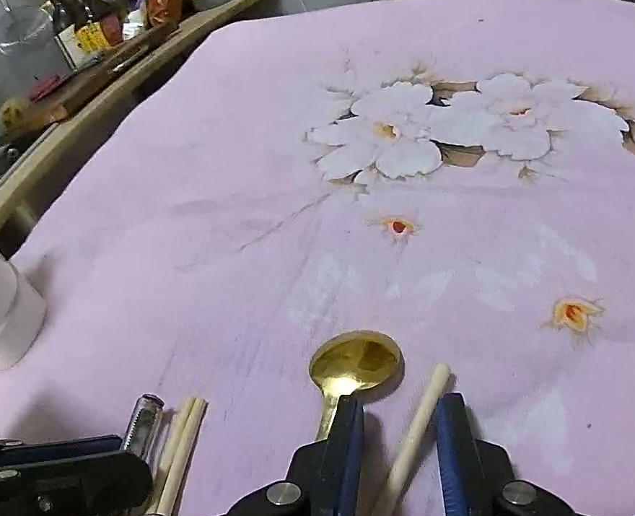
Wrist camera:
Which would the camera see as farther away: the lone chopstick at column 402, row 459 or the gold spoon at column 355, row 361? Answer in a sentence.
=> Of the lone chopstick at column 402, row 459 and the gold spoon at column 355, row 361, the one farther from the camera is the gold spoon.
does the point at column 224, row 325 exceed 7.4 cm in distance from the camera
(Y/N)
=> Y.
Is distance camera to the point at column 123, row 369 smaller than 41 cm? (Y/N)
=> Y.
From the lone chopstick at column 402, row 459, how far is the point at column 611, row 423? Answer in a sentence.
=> The straight-line distance between the lone chopstick at column 402, row 459 and the point at column 611, row 423 is 5.9 cm.
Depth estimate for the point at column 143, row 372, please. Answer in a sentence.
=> In camera coordinates, the point at column 143, row 372 has a depth of 16.8 cm.
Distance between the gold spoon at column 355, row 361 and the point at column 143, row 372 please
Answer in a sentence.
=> Measured in 3D, the distance from the gold spoon at column 355, row 361 to the point at column 143, row 372 is 9.1 cm.
